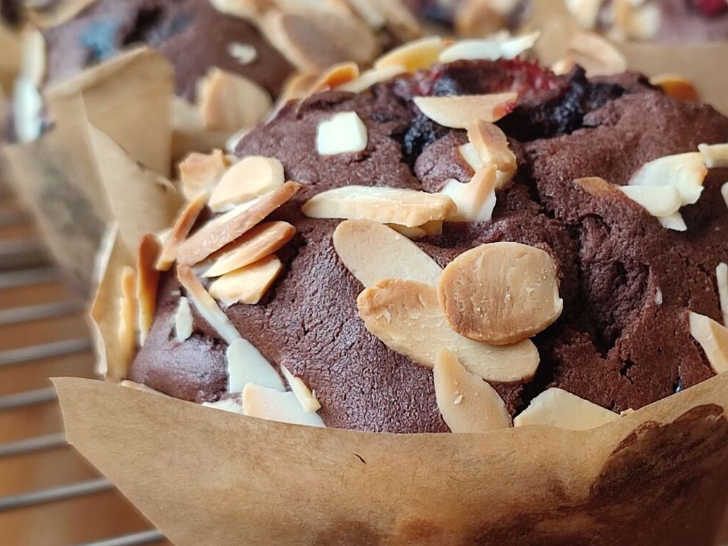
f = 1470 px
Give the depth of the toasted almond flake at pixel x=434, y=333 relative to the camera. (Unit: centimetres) approximately 15.5 centimetres
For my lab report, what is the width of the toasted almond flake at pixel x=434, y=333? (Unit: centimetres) approximately 0.8 centimetres
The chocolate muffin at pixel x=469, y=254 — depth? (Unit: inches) approximately 6.2 inches
